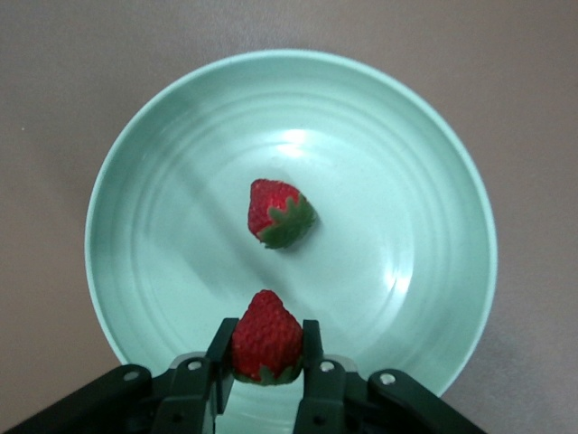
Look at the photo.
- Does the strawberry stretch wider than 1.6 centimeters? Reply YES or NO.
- YES
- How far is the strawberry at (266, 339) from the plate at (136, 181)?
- approx. 10.5 centimeters
